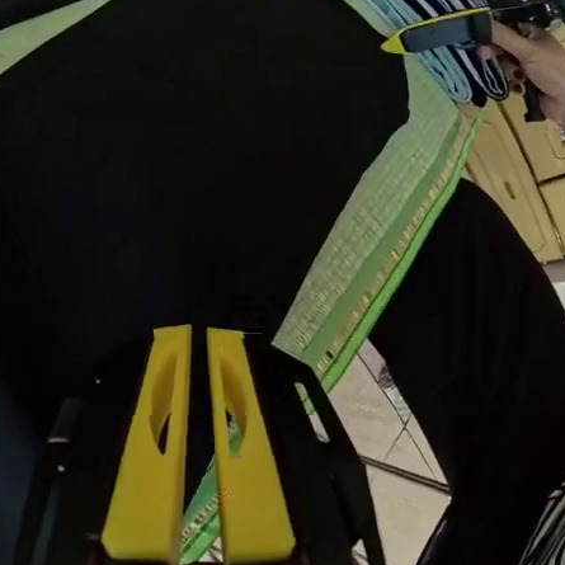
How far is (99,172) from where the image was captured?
0.187 m

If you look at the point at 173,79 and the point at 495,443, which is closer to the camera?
the point at 173,79

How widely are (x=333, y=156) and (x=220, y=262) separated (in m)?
0.144

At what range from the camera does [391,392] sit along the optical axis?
46.01 inches

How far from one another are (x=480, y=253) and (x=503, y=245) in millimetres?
35

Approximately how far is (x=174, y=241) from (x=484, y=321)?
1.058 ft

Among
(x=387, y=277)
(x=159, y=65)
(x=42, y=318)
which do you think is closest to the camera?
(x=42, y=318)

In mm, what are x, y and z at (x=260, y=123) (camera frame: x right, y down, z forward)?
(-12, -119, 258)

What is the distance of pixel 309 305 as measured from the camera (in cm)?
25.0

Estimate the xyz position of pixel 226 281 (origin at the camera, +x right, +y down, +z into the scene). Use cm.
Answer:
(-3.4, -0.1, 21.8)

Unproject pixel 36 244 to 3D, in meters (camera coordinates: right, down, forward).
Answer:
(-0.130, -0.025, 0.162)

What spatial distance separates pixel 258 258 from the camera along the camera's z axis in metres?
0.234

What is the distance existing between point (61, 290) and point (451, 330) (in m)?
0.371

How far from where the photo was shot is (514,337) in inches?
13.29

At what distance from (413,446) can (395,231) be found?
119.2 cm

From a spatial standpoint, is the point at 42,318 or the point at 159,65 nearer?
the point at 42,318

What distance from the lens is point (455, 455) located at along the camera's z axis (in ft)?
1.179

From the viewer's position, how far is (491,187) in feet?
4.855

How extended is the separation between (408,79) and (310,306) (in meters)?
0.355

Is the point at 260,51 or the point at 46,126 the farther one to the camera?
the point at 260,51

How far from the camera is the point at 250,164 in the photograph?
245mm

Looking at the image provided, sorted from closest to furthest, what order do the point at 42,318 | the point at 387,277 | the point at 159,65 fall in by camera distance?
the point at 42,318
the point at 159,65
the point at 387,277

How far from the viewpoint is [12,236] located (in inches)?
6.11
